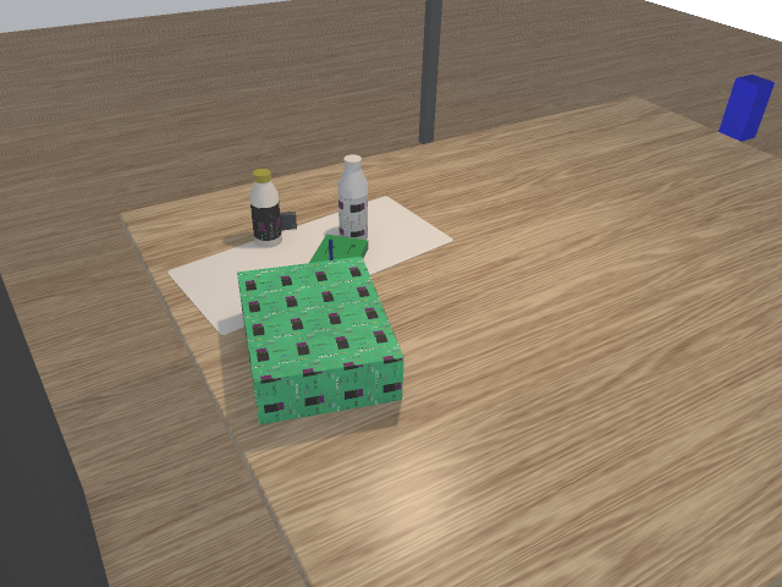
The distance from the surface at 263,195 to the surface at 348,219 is 15.5 cm.
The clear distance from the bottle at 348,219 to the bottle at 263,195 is 10.4 cm.
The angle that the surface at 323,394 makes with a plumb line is 0°.
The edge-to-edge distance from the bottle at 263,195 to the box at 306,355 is 17.9 cm.
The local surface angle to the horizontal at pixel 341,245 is 0°.
